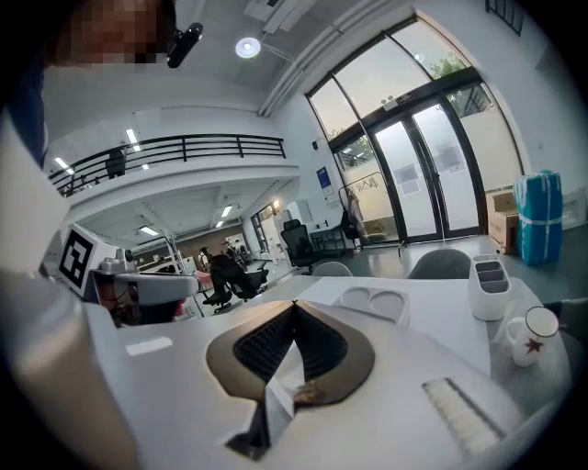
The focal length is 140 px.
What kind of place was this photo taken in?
It looks like a bright, high-ceilinged office or workshop with an upper level and large glass doors.
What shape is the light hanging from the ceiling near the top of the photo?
Round
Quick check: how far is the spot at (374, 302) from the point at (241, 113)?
~15.2 feet
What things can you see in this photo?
There is a white table with a mug and a divided holder on it, along with office chairs, a coat rack, glass doors, a cardboard box, a blue wrapped bundle and a balcony with a black railing.
